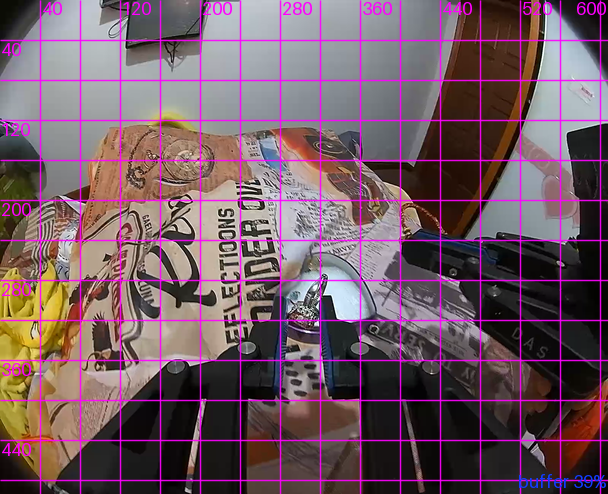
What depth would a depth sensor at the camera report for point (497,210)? It's 891mm away.
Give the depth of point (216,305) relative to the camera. It's roughly 228mm from the lens.
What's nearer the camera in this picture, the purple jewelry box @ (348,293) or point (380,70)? That's the purple jewelry box @ (348,293).
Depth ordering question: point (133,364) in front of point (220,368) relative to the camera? No.
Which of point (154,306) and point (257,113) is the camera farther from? Point (257,113).
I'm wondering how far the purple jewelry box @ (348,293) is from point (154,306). Close to 200mm.
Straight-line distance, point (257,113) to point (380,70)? It's about 953mm.
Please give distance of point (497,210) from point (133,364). Somewhere around 1402mm.
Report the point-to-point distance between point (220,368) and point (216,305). Best guess: 177mm.
